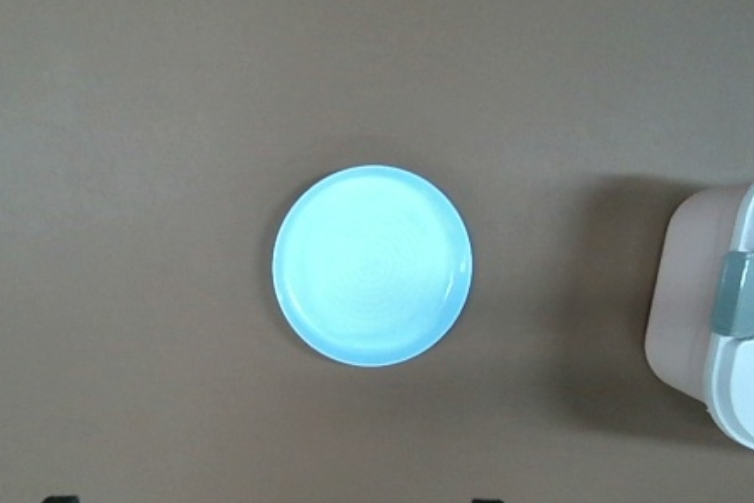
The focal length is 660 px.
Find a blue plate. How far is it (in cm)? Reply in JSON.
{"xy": [372, 254], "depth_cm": 62.1}
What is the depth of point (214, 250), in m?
0.615
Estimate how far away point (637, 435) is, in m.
0.666
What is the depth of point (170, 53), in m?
0.595
